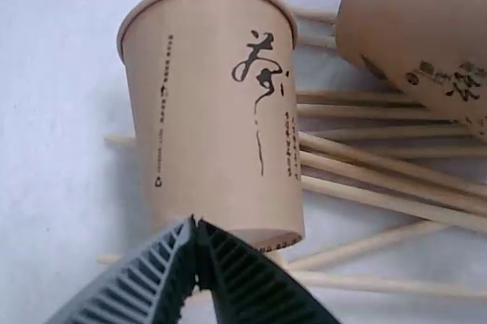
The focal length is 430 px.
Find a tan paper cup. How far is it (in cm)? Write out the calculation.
Position in the image: (206, 45)
Opposite edges: (135, 119), (295, 112)
Apparent size = √((295 − 135)² + (119 − 112)²) = 160 px
Real size ≈ 5.0 cm
Distance = focal length × real size / apparent size = 430 × 5.0 / 160 = 13.4 cm
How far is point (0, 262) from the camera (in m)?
0.189
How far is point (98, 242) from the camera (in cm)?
18.4
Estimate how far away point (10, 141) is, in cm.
21.2
